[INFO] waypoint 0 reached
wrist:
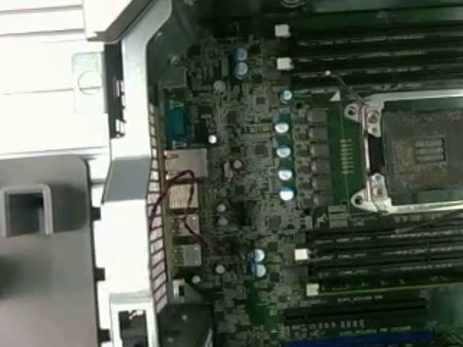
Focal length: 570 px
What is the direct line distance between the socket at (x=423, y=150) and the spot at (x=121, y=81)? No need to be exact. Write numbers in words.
twenty-one centimetres

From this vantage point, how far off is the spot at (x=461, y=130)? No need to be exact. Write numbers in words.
thirty-five centimetres

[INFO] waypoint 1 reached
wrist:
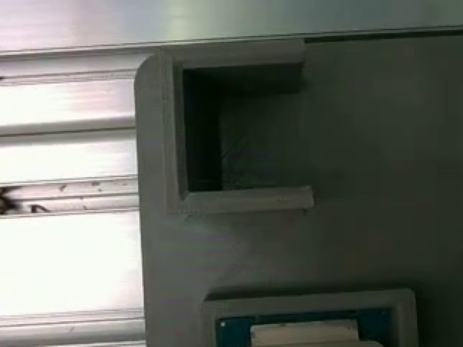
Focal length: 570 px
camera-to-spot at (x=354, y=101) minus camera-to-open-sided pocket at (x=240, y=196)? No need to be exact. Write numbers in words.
four centimetres

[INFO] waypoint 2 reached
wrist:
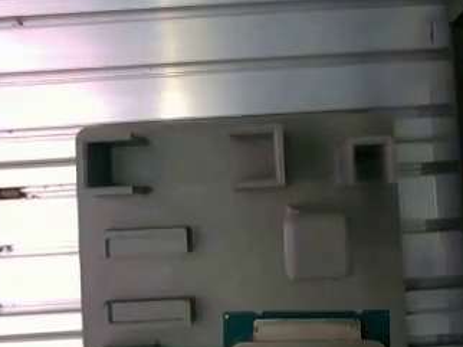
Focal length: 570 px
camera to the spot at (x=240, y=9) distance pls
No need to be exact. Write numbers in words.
forty centimetres

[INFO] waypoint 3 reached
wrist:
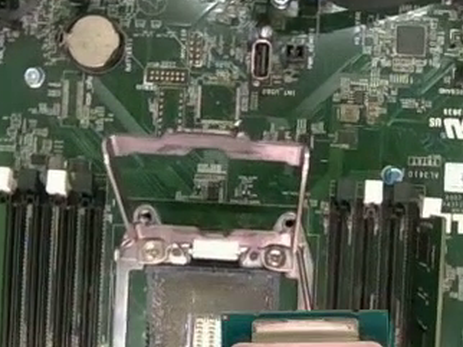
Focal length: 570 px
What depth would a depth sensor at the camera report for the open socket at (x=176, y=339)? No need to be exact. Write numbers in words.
twenty-two centimetres

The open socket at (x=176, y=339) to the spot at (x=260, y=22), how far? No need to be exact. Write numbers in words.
thirteen centimetres

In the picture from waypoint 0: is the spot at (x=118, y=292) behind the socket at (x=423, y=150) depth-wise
no

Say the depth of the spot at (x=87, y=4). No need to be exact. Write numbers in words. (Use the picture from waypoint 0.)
twenty-two centimetres

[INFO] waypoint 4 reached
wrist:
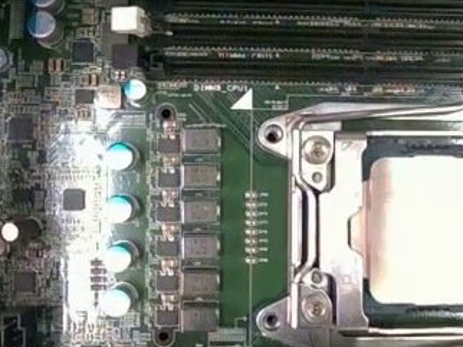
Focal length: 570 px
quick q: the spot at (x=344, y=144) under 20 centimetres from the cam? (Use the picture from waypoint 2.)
no

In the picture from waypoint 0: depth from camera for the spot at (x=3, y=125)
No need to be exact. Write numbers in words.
thirty-nine centimetres

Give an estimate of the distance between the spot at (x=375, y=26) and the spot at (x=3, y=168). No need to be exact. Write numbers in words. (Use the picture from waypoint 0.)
twenty-six centimetres

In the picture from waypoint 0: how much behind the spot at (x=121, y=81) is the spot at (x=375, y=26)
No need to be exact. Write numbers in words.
thirteen centimetres

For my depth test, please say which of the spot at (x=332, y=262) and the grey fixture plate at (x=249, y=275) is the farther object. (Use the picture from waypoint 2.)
the grey fixture plate at (x=249, y=275)

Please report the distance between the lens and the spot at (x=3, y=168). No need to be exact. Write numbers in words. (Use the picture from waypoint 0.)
thirty-eight centimetres

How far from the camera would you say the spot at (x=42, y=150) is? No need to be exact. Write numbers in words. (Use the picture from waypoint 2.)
forty centimetres

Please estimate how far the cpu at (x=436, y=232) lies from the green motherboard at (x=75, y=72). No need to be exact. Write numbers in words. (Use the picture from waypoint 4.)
twelve centimetres

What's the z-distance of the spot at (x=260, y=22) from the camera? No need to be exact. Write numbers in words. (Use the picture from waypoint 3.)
twenty-three centimetres

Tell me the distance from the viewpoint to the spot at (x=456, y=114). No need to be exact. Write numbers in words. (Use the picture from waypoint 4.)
seventeen centimetres

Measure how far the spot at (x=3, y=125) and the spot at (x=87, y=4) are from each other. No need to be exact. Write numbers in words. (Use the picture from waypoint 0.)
twenty centimetres

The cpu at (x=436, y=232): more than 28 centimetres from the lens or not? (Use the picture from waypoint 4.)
no

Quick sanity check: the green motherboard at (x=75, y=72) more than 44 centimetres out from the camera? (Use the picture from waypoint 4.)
no

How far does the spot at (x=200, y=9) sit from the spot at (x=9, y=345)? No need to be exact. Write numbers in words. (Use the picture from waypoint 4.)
eleven centimetres

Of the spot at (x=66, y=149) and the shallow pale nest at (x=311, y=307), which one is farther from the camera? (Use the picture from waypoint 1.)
the spot at (x=66, y=149)

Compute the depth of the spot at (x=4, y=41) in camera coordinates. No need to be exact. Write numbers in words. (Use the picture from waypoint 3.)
twenty-three centimetres

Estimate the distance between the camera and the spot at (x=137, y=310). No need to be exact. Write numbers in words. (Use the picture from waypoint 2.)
thirty-eight centimetres

